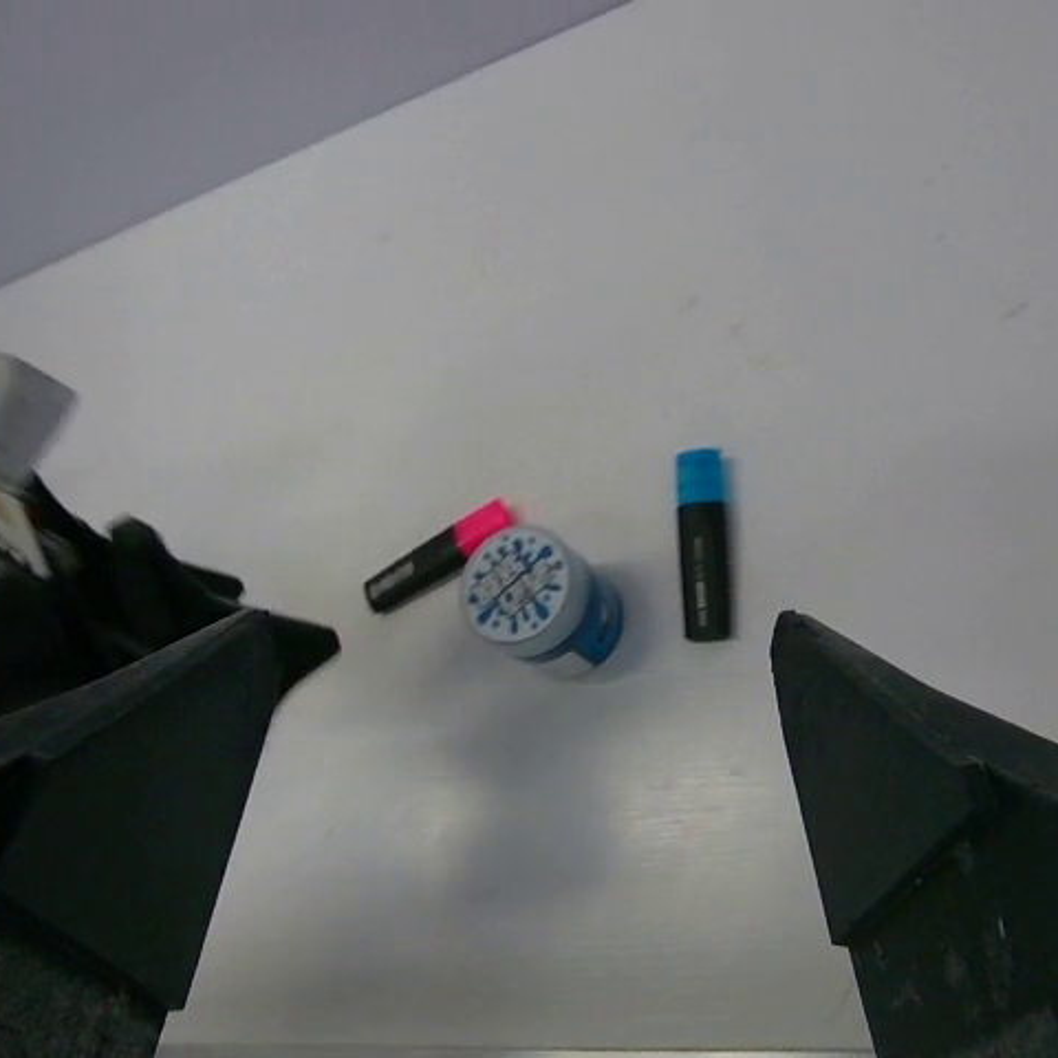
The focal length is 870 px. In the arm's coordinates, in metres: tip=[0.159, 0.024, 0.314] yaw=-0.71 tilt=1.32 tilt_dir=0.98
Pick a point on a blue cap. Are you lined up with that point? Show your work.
Blue cap: at (699, 468)
Spot straight below the gripper: (822, 806)
Error right in the picture ≈ -0.043 m
Error up in the picture ≈ 0.176 m
Picture right, in the arm's axes = (cos(yaw), sin(yaw)) = (cos(-0.71), sin(-0.71)) = (0.758, -0.652)
Picture up, in the arm's axes = (-sin(yaw), cos(yaw)) = (0.652, 0.758)
Move = error right × picture right + error up × picture up = -0.043 × (0.758, -0.652) + 0.176 × (0.652, 0.758) = (0.082, 0.161) m
Target = tip + move = (0.159, 0.024) + (0.082, 0.161) = (0.241, 0.185) m
Distance to move = √(0.082² + 0.161²) = 0.181 m
Lined up (within 0.02 m)? 0.181 ≥ 0.02, so no
